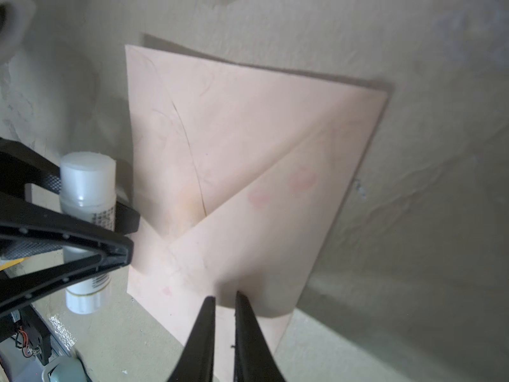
how far left-right is the envelope relative to the hand
Measure in centimetres.
Right by 1.2 centimetres.

Still short of the white cylindrical barcode-labelled tube at 87,195 after the jaws advance 7 centimetres straight ahead? Return a boolean.
False

Project the fingertip-to-envelope vector onto the approach axis: how long is it? Measure in centimetres.
Approximately 2.5 centimetres.

Quick one: lateral offset from the jaws to the white cylindrical barcode-labelled tube at 87,195? Measure in centimetres.
Left by 6.5 centimetres.

In image space from the wrist cam, does the gripper go up or down toward the envelope?
Up.

